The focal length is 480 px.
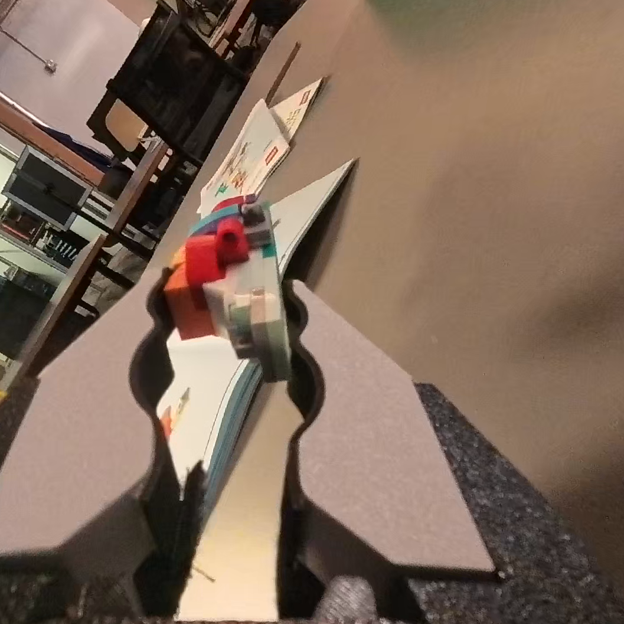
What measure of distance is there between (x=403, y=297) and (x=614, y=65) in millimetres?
101

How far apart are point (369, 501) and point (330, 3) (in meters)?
0.62

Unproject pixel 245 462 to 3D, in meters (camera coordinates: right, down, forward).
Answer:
(-0.033, 0.070, 0.216)

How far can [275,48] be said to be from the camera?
0.69 m

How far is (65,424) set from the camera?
0.08 meters

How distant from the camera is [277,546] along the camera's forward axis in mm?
173

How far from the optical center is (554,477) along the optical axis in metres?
0.12

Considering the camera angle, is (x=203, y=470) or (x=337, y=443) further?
(x=203, y=470)

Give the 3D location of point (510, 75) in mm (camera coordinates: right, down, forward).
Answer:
(80, -101, 229)

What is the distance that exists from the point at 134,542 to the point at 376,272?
0.570ft

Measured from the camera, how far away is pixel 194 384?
0.896 ft

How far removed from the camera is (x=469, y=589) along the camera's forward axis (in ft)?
0.21

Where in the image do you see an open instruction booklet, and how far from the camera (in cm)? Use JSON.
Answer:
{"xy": [307, 215], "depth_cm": 28.6}

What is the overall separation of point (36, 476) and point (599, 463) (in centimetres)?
11.8

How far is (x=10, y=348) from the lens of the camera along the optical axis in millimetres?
2812

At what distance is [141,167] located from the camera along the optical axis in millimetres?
2613
